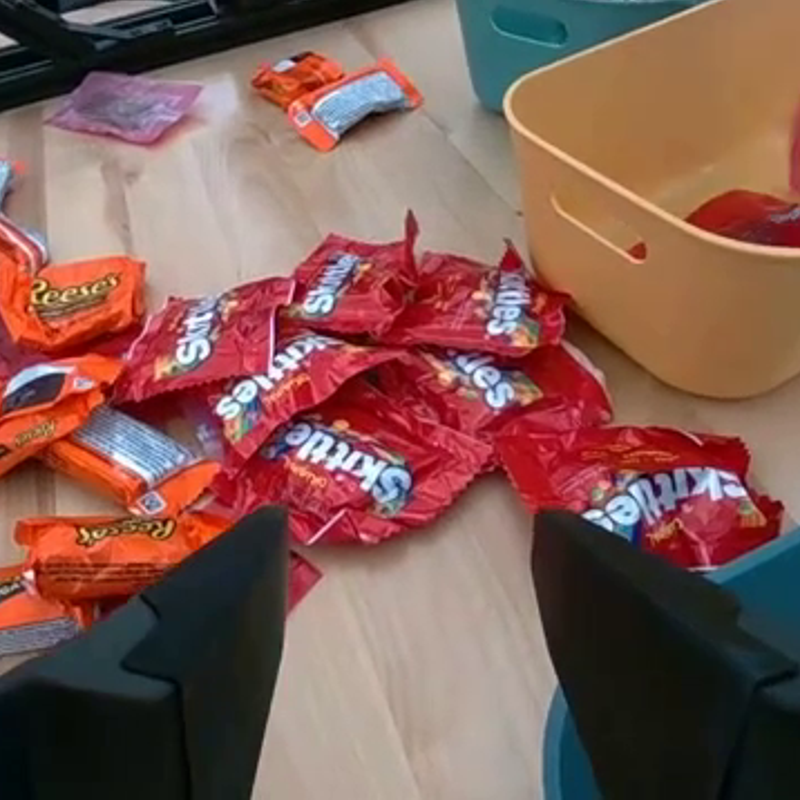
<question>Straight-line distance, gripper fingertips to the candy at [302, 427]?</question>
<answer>6.1 inches.</answer>
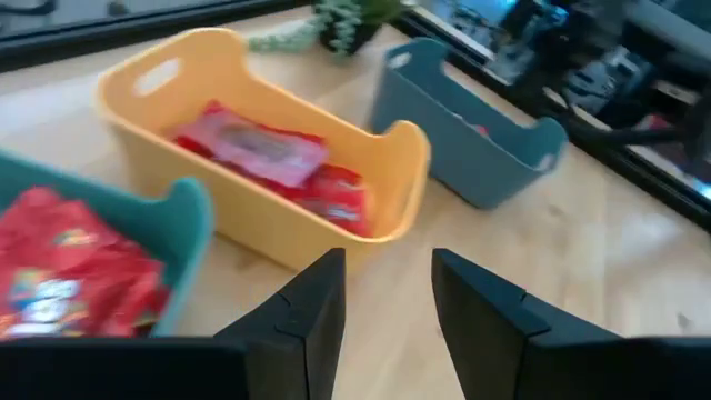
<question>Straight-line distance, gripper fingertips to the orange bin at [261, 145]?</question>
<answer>8.1 inches.</answer>
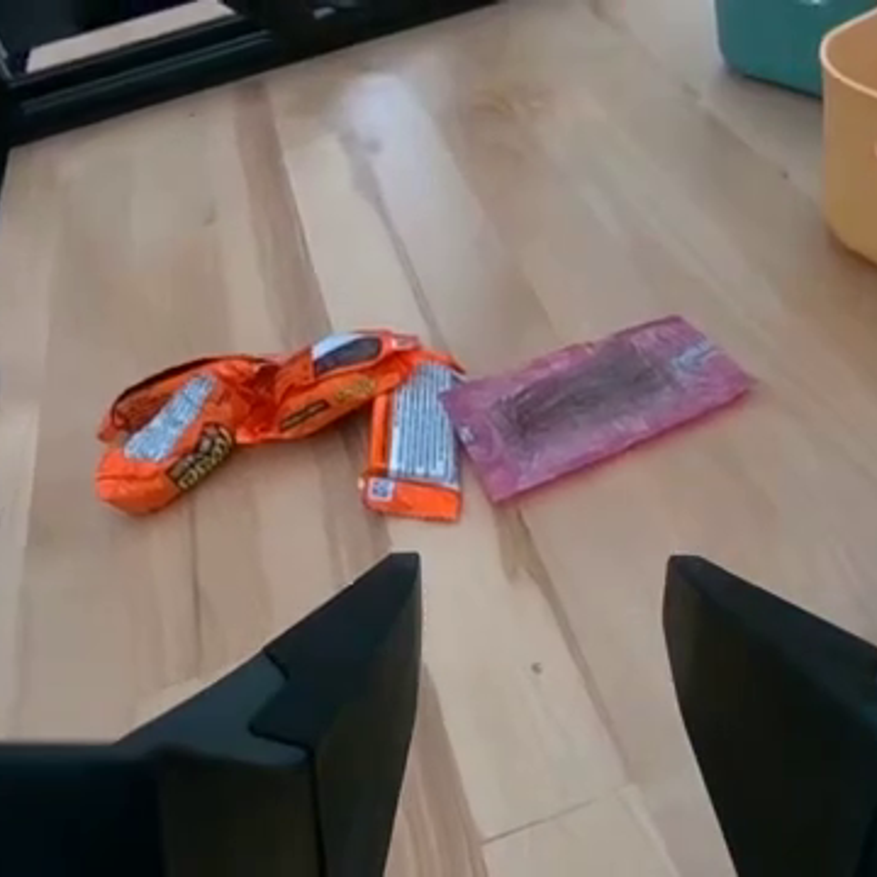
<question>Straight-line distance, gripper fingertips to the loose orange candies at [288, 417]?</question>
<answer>8.8 inches.</answer>
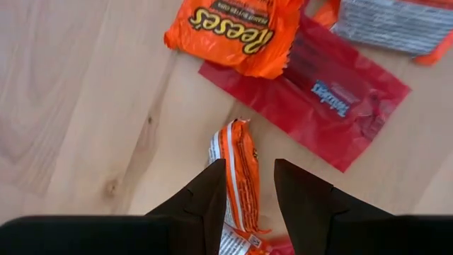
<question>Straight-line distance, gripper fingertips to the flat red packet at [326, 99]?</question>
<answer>2.5 inches.</answer>
